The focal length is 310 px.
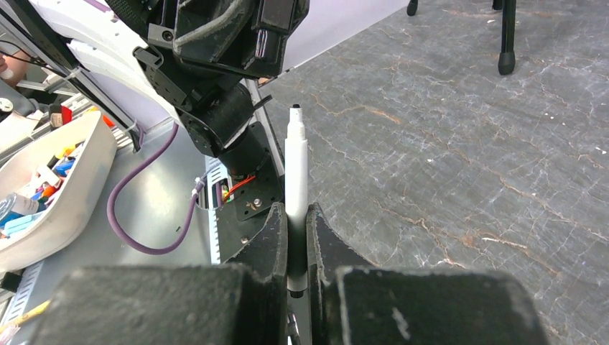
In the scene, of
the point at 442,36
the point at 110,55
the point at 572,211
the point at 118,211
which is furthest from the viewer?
the point at 118,211

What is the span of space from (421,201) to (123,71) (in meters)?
0.394

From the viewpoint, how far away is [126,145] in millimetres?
708

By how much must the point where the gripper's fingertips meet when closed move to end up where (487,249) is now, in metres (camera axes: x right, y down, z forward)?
(0.166, 0.051, 0.124)

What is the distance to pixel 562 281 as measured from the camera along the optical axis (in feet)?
0.782

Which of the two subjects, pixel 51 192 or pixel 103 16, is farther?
pixel 51 192

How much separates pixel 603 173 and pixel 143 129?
777mm

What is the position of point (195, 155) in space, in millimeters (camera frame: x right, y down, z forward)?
(-195, -33, 563)

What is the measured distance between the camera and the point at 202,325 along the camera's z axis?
0.031m

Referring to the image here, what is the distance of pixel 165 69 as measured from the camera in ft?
0.941

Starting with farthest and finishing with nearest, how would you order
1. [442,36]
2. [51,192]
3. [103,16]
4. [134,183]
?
[51,192] > [134,183] > [442,36] > [103,16]

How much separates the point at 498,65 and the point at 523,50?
0.167 ft

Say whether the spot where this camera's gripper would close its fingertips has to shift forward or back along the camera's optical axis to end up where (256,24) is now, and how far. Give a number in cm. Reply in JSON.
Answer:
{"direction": "back", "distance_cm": 3.8}

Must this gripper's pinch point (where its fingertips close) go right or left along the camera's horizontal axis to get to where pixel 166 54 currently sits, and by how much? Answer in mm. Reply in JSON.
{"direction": "left", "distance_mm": 125}

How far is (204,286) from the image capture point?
33mm

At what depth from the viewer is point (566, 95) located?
0.339 metres

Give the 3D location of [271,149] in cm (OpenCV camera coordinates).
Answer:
(-5.0, -3.8, 49.0)

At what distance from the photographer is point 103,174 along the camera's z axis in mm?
624

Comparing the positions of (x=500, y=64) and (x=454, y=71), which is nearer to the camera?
(x=500, y=64)

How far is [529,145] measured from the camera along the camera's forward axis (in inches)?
12.57

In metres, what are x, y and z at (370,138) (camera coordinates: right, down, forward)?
(0.090, -0.047, 0.418)

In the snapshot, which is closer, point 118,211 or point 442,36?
point 442,36

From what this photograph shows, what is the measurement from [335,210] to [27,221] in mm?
535

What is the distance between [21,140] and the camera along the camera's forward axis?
100.2cm

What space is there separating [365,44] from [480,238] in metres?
0.424

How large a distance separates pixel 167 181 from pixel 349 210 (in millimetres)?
348

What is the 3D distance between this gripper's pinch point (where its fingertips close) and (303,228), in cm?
4.2
